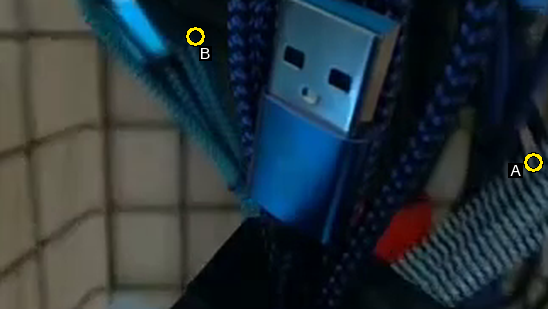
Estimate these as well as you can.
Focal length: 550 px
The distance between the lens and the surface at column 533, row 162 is one hundred forty-one millimetres.
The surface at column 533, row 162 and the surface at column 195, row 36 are ninety-three millimetres apart.
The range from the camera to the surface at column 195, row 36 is one hundred forty-eight millimetres.
